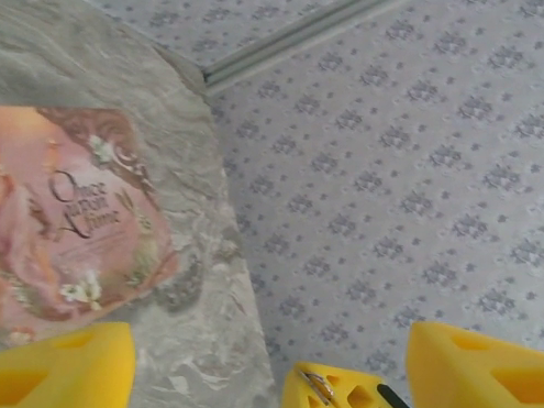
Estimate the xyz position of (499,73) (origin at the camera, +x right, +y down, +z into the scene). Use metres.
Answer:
(0.353, -0.203, 0.661)

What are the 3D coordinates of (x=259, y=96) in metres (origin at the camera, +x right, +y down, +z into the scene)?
(-0.024, -0.213, 0.842)

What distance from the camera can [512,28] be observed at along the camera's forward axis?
0.655 m

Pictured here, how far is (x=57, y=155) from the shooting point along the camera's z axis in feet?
1.151

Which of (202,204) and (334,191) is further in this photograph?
(334,191)

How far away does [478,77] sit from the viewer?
26.53 inches

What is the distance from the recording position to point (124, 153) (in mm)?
425

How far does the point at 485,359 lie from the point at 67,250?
0.327 m

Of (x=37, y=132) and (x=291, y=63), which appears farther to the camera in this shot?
(x=291, y=63)

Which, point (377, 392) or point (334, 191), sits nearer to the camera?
point (377, 392)

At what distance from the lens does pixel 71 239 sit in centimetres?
34.1

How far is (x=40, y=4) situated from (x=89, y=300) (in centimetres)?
37.2

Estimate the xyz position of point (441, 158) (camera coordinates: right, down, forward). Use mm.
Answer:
(272, -73, 694)

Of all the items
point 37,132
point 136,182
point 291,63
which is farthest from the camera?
point 291,63

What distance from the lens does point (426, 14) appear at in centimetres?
71.1

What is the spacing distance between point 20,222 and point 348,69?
0.616m

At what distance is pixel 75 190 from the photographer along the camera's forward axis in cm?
35.8

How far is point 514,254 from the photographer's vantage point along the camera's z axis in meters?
0.643

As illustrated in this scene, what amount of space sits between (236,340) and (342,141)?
38.0 centimetres

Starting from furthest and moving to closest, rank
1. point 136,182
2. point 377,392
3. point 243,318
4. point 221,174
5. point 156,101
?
point 221,174
point 243,318
point 156,101
point 136,182
point 377,392

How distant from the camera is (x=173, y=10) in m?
0.661

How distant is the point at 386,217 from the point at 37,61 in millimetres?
554

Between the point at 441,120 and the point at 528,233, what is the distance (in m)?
0.214
